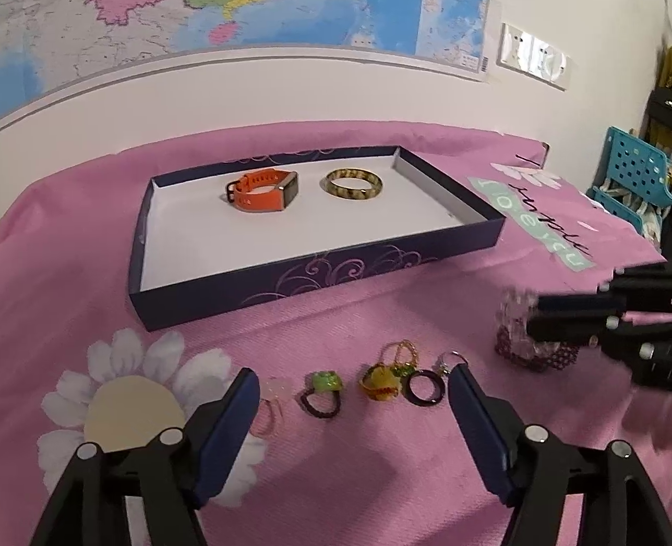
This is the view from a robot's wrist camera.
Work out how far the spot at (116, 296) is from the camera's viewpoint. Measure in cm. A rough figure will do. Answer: 19 centimetres.
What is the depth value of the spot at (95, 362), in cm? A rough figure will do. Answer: 15 centimetres.
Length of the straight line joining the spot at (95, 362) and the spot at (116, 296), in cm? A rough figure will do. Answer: 6 centimetres.
